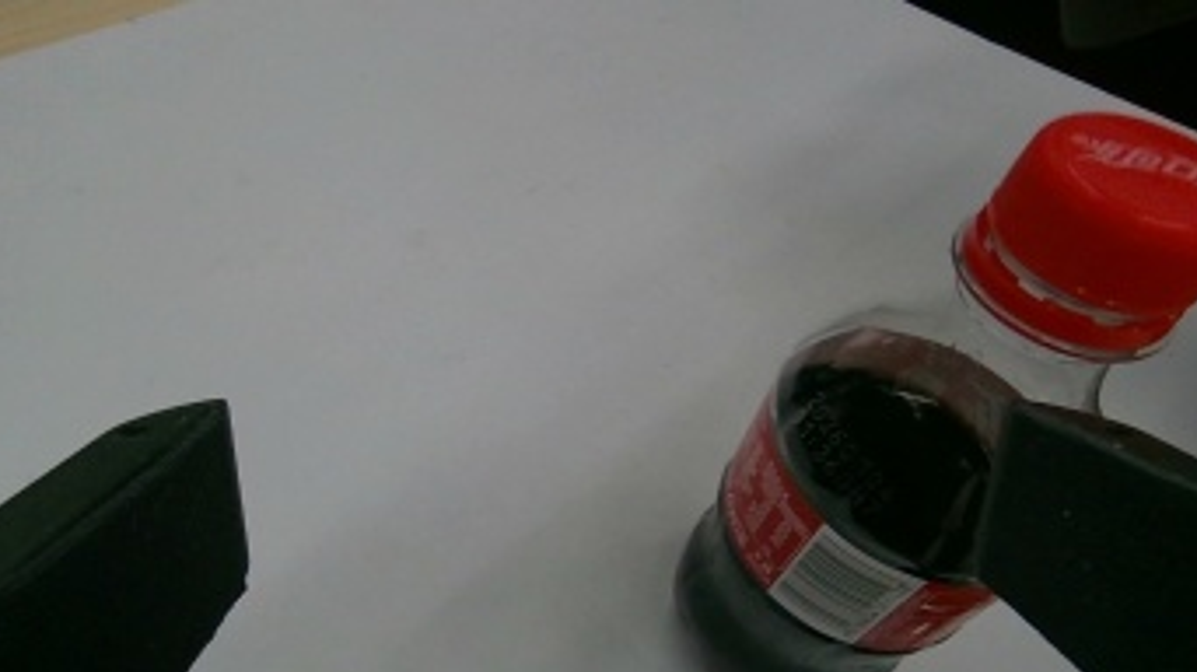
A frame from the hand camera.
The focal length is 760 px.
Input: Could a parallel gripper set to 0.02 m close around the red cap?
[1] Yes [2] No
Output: 2
